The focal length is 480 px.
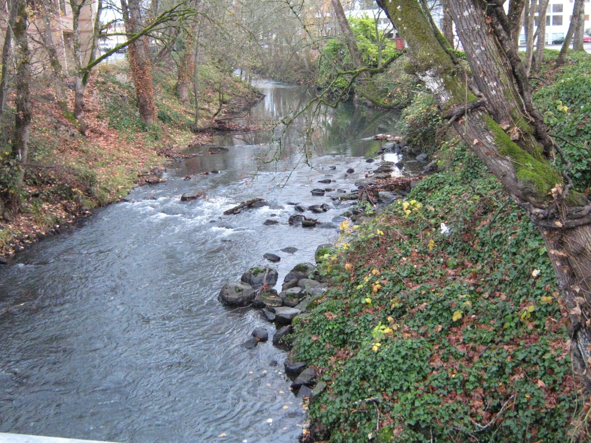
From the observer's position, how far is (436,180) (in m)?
11.3

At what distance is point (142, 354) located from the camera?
28.2 feet

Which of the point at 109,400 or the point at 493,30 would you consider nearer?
the point at 493,30

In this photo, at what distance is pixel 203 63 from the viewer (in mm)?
38876

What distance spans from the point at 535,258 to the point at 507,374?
1.84 meters

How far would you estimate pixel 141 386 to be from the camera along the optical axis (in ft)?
25.4

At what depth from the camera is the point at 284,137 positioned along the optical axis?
29.1m

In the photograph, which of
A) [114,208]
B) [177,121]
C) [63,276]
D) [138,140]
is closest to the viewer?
[63,276]

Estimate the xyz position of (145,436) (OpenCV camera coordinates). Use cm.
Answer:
(-207, 297, 666)

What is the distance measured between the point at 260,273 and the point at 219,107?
2574 cm

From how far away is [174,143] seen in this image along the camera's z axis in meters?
26.7

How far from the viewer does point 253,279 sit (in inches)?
431

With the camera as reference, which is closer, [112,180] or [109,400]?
[109,400]

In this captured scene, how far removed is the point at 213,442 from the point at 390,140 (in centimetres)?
2162

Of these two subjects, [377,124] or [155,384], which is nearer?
[155,384]

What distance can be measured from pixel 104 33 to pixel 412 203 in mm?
18699

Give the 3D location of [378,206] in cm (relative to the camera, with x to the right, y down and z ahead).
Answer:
(258, -48, 1498)

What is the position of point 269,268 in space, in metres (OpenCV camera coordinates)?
(-0.62, 1.09, 11.23)

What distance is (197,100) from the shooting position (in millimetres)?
33535

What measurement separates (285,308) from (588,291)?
6.02 m

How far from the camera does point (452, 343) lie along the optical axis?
21.5 feet

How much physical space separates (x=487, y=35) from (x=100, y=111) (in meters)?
23.3

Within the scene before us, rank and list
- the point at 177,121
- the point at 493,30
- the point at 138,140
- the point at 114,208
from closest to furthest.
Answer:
1. the point at 493,30
2. the point at 114,208
3. the point at 138,140
4. the point at 177,121
